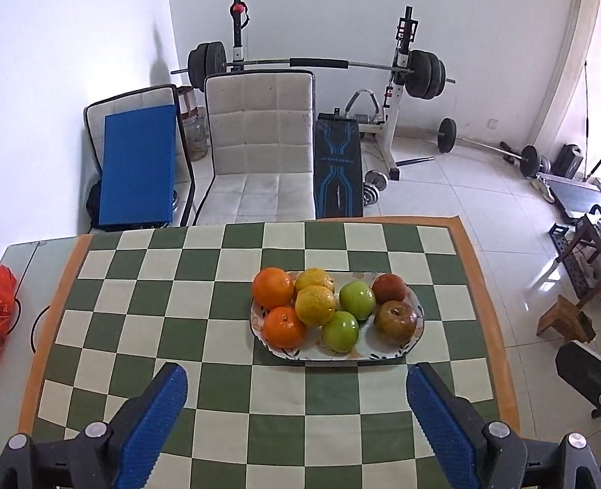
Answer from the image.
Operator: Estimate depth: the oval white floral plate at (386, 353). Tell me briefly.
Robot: I'd estimate 16.6 inches.
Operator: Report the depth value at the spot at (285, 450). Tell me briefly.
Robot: The spot at (285, 450) sits about 13.5 inches away.
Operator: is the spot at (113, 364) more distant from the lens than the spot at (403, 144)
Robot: No
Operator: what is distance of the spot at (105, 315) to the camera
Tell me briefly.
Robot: 18.3 inches.
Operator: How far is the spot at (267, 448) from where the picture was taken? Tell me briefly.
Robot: It's roughly 13.5 inches from the lens.
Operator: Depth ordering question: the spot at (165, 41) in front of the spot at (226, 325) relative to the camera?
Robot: No
